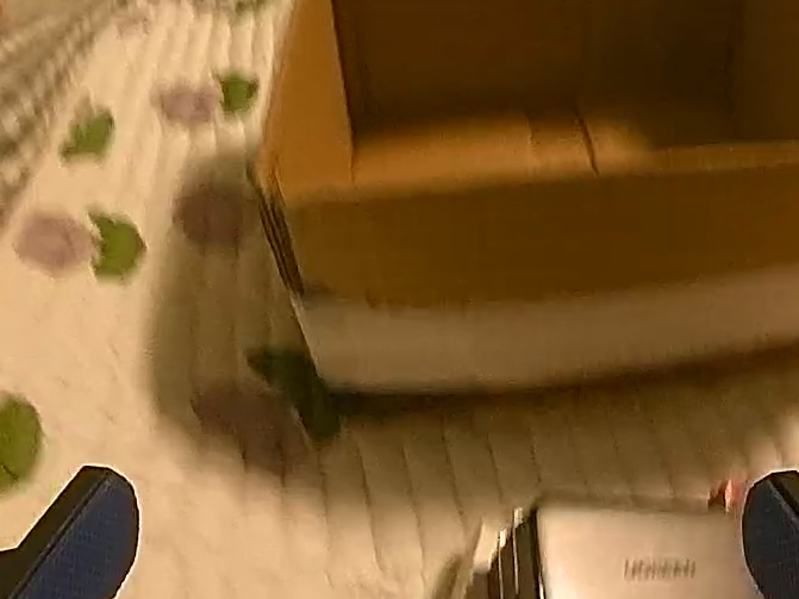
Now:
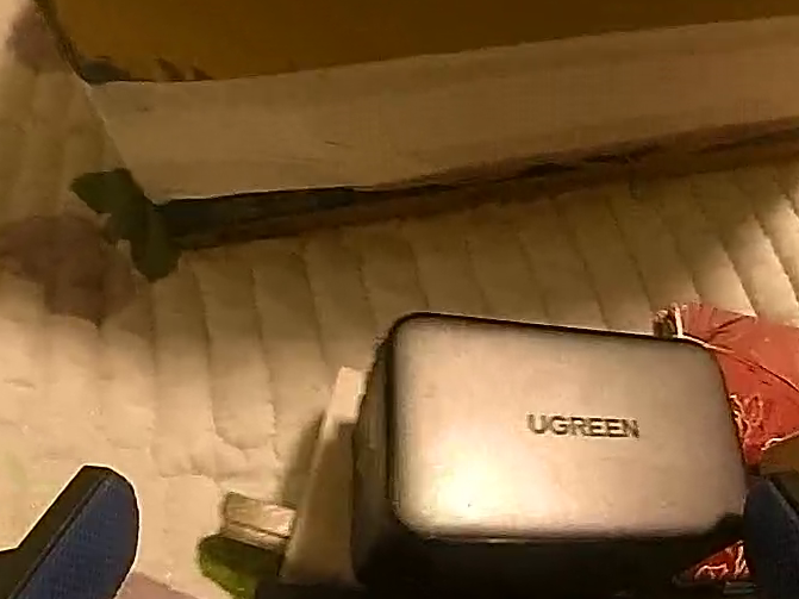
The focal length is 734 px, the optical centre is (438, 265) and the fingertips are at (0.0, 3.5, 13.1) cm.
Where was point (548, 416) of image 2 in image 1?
[638, 563]
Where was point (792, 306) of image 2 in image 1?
out of view
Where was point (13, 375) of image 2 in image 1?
[220, 513]
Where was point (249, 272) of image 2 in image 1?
[399, 441]
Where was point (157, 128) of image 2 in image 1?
[346, 338]
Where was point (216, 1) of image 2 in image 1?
[414, 263]
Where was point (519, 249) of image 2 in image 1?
[610, 434]
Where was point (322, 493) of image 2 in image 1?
out of view
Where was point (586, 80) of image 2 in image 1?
[670, 316]
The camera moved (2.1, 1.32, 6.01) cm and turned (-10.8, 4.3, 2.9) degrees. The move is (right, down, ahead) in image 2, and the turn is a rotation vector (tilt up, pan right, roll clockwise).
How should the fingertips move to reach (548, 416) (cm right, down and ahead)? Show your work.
In image 1: (638, 563)
Lens distortion: too large to triangulate
Estimated depth ≈ 11.8 cm
Right of the camera = (x − centre x) × depth ÷ focal length = (548 − 438) × 11.8 ÷ 734 = 1.8 cm
Down from the camera = (y − centre y) × depth ÷ focal length = (416 − 265) × 11.8 ÷ 734 = 2.4 cm
Offset = (right, down, depth) − fingertips = (1.8, 2.4, 11.8) − (0.0, 3.5, 13.1) = (1.8, -1.1, -1.3) cm
Between the fingers? maybe
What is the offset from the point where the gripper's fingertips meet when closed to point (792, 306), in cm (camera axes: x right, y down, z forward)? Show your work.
In image 1: out of view, so can't triangulate
Estimated depth ≈ 19.4 cm
Right of the camera ≈ 10.2 cm
Down from the camera ≈ 1.2 cm
Offset = (right, down, depth) − fingertips = (10.2, 1.2, 19.4) − (0.0, 3.5, 13.1) = (10.2, -2.3, 6.3) cm
Between the fingers? no
